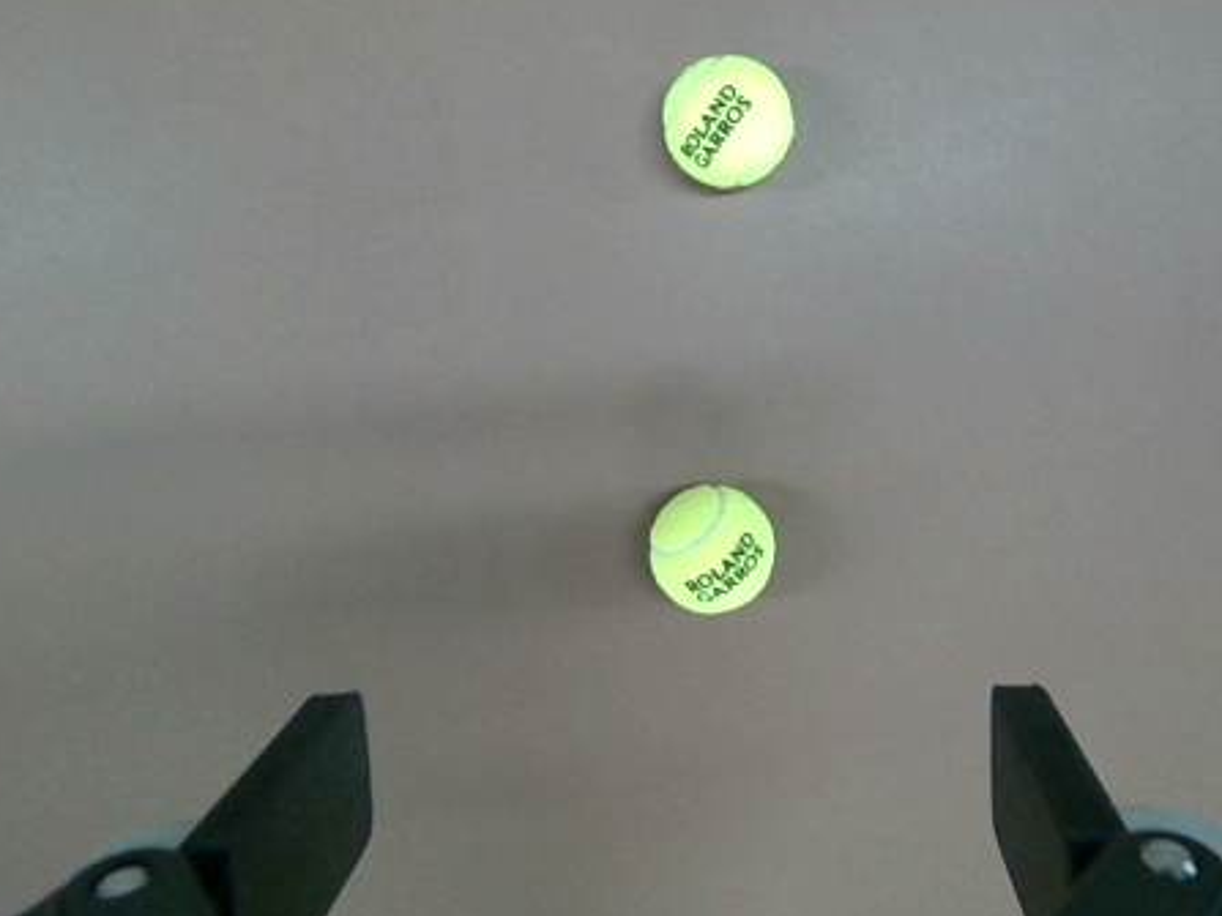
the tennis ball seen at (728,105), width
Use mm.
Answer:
About 67 millimeters, judging by the image.
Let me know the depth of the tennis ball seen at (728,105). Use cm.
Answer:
Close to 52.4 centimeters.
